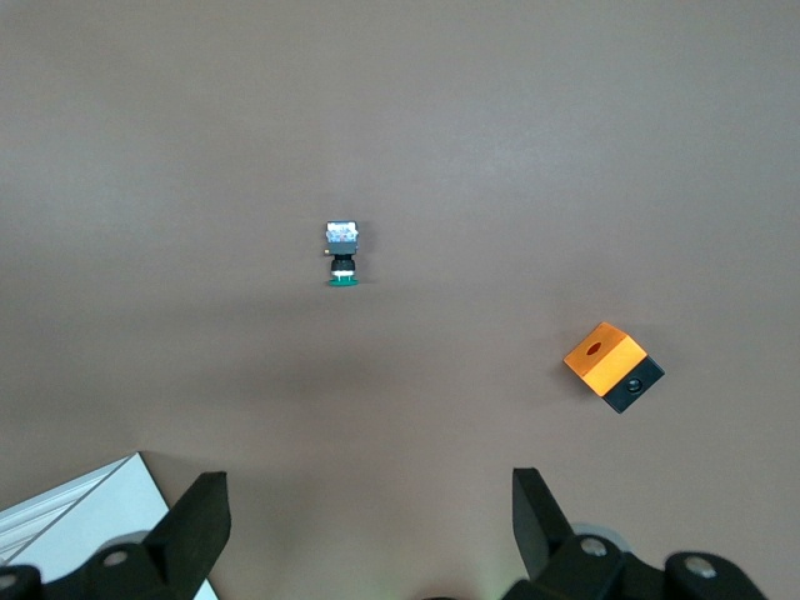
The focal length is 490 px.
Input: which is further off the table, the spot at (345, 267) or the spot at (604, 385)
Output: The spot at (604, 385) is higher.
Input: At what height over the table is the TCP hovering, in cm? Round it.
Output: I'd estimate 46 cm.
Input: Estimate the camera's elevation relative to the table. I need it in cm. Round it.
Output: The camera is at 61 cm.
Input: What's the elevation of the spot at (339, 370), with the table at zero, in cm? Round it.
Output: Its height is 0 cm.
